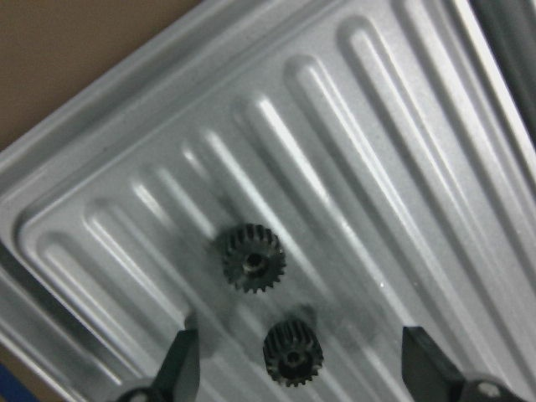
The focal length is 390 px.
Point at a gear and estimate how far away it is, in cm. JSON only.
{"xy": [293, 351], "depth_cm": 14.2}
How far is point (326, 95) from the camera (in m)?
0.125
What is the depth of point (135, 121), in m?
0.121
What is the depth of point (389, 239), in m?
0.143
